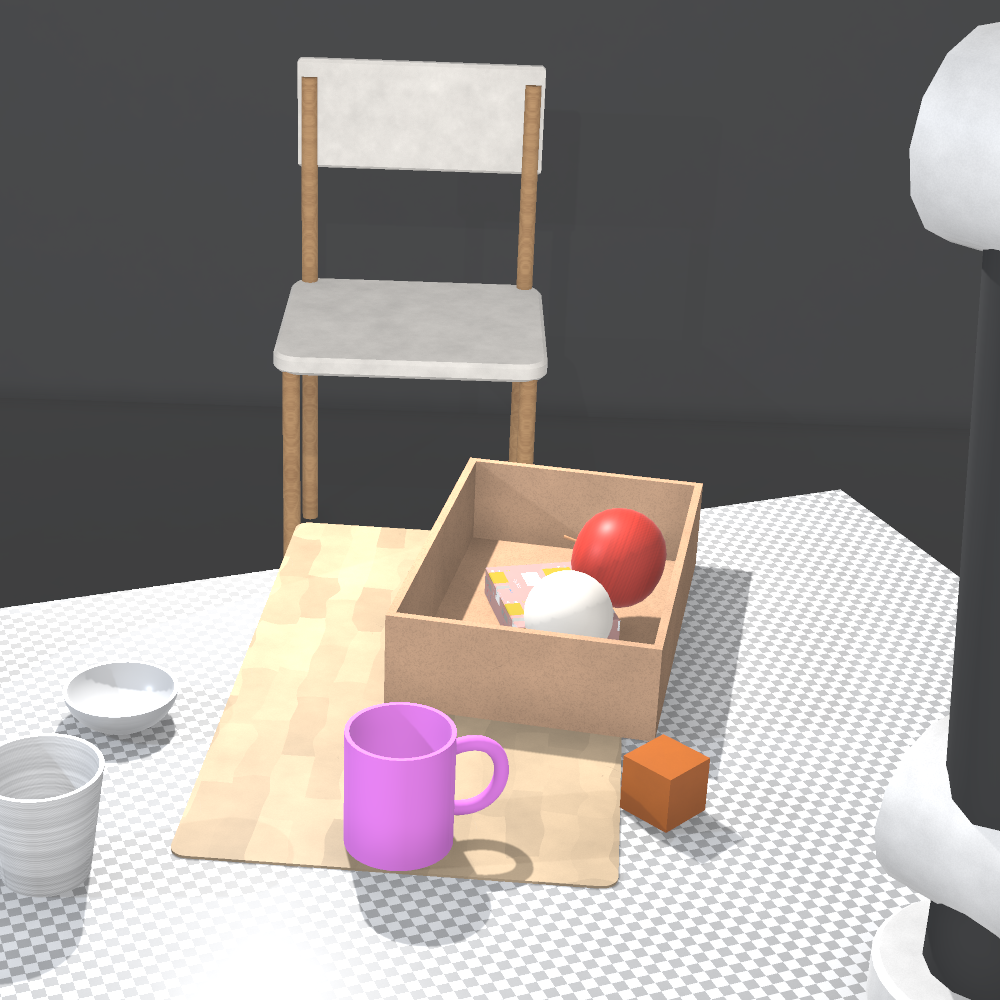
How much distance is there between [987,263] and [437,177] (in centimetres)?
305.9

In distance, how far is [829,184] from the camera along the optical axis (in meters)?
3.915

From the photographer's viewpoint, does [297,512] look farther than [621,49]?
No

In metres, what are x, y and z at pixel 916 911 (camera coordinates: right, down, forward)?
(0.250, 0.247, 1.157)

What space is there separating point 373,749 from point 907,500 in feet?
8.759

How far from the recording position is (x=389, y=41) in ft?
12.427

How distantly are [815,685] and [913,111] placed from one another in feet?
8.592

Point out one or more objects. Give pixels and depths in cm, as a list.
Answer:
- ball [569, 605]: 140.8 cm
- bowl [120, 696]: 140.6 cm

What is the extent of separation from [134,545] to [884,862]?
8.299ft

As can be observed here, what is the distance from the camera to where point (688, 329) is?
13.254 ft

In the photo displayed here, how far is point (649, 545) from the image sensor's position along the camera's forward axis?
1.477m

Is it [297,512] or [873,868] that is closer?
[873,868]

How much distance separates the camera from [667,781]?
1266 millimetres

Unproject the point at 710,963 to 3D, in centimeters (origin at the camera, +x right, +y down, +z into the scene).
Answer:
(12.6, 27.8, 115.9)

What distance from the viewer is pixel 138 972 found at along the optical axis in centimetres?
113.1

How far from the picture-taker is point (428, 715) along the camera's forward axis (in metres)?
1.256

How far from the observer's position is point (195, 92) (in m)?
3.825

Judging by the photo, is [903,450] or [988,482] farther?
[903,450]
